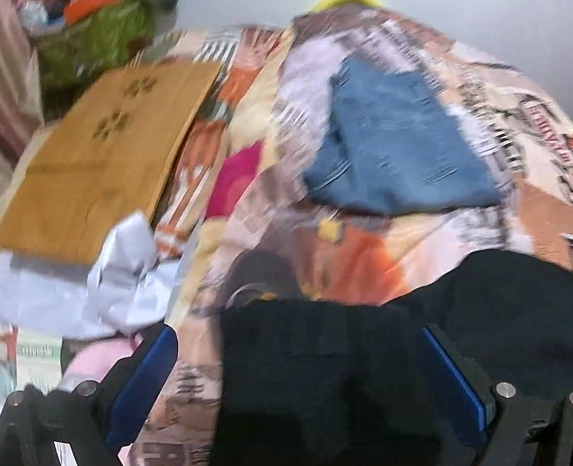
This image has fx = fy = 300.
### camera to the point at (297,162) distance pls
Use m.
That's 0.312 meters.

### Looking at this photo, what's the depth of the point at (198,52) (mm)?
Maybe 677 millimeters.

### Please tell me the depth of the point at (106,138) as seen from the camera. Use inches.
That's 16.6 inches.

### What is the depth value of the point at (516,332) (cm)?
I'd estimate 16.7 centimeters.

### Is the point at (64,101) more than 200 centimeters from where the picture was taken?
no

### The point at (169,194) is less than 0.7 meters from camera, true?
yes

